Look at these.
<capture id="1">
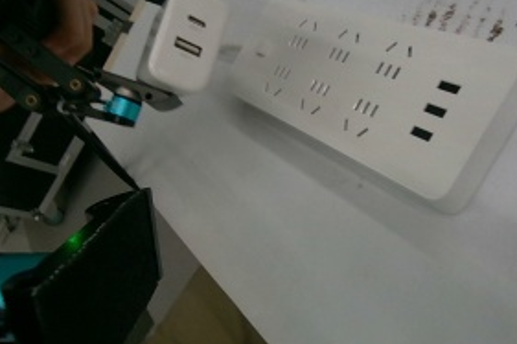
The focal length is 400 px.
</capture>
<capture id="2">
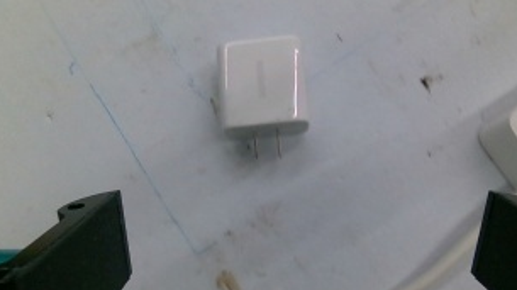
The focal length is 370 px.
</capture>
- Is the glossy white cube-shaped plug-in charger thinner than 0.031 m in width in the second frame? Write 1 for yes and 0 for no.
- 0
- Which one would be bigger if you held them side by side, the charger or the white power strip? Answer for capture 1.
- the white power strip
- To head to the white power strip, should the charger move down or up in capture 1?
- down
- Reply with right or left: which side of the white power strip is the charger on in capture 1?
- left
